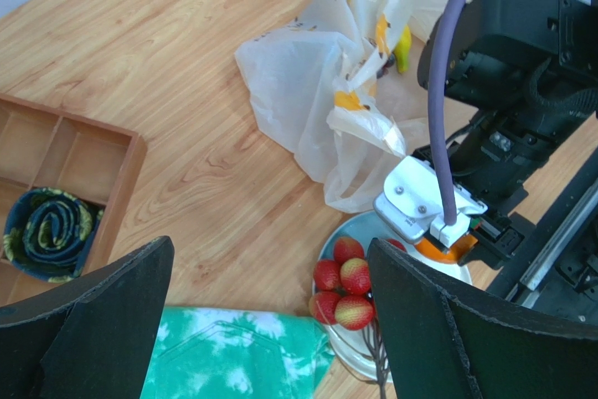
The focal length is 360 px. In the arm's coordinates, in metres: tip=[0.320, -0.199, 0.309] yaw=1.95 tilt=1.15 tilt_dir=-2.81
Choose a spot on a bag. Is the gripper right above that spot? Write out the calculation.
Bag: pixel (309, 64)
Where the gripper would land: (245, 284)
Offset right in the picture ≈ 0.050 m
Offset up in the picture ≈ 0.202 m
Picture right, in the arm's axes = (cos(yaw), sin(yaw)) = (cos(1.95), sin(1.95)) = (-0.370, 0.929)
Picture up, in the arm's axes = (-sin(yaw), cos(yaw)) = (-0.929, -0.370)
Move = offset right * picture right + offset up * picture up = 0.050 * (-0.370, 0.929) + 0.202 * (-0.929, -0.370) = (-0.206, -0.028) m
Goal = tip + move = (0.320, -0.199) + (-0.206, -0.028) = (0.114, -0.227) m
Distance to move = sqrt((-0.206)^2 + (-0.028)^2) = 0.208 m
Lined up (within 0.02 m)? 0.208 >= 0.02, so no
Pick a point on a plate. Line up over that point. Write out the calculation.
Plate: pixel (364, 228)
Where the gripper would land: (245, 284)
Offset right in the picture ≈ 0.148 m
Offset up in the picture ≈ 0.072 m
Picture right, in the arm's axes = (cos(yaw), sin(yaw)) = (cos(1.95), sin(1.95)) = (-0.370, 0.929)
Picture up, in the arm's axes = (-sin(yaw), cos(yaw)) = (-0.929, -0.370)
Move = offset right * picture right + offset up * picture up = 0.148 * (-0.370, 0.929) + 0.072 * (-0.929, -0.370) = (-0.122, 0.111) m
Goal = tip + move = (0.320, -0.199) + (-0.122, 0.111) = (0.198, -0.088) m
Distance to move = sqrt((-0.122)^2 + 0.111^2) = 0.165 m
Lined up to begin with (within 0.02 m)? 0.165 >= 0.02, so no
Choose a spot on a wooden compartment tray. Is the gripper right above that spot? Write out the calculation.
Wooden compartment tray: pixel (14, 144)
Where the gripper would land: (245, 284)
Offset right in the picture ≈ -0.285 m
Offset up in the picture ≈ 0.158 m
Picture right, in the arm's axes = (cos(yaw), sin(yaw)) = (cos(1.95), sin(1.95)) = (-0.370, 0.929)
Picture up, in the arm's axes = (-sin(yaw), cos(yaw)) = (-0.929, -0.370)
Move = offset right * picture right + offset up * picture up = -0.285 * (-0.370, 0.929) + 0.158 * (-0.929, -0.370) = (-0.041, -0.323) m
Goal = tip + move = (0.320, -0.199) + (-0.041, -0.323) = (0.279, -0.522) m
Distance to move = sqrt((-0.041)^2 + (-0.323)^2) = 0.326 m
Lined up (within 0.02 m)? 0.326 >= 0.02, so no
